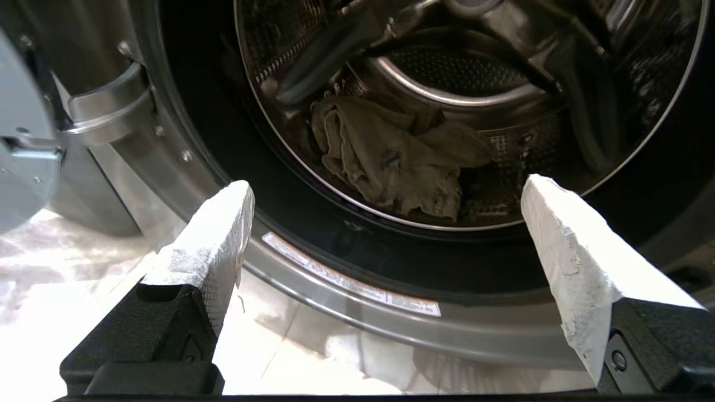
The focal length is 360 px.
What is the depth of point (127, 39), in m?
0.27
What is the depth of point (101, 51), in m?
0.27
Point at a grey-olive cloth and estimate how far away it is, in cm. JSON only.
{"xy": [395, 154], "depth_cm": 58.5}
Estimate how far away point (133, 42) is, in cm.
27.3
